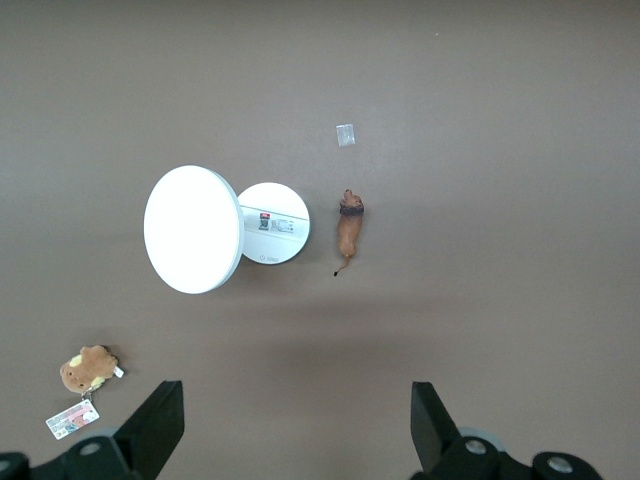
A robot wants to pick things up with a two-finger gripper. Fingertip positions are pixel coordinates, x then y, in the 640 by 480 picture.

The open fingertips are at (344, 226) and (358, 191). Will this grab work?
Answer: No

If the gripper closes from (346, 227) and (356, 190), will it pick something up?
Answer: No

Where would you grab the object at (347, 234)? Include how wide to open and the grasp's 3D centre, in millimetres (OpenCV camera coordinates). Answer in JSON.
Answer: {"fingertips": [[331, 222], [368, 226]], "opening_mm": 52, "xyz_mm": [37, -27, 536]}

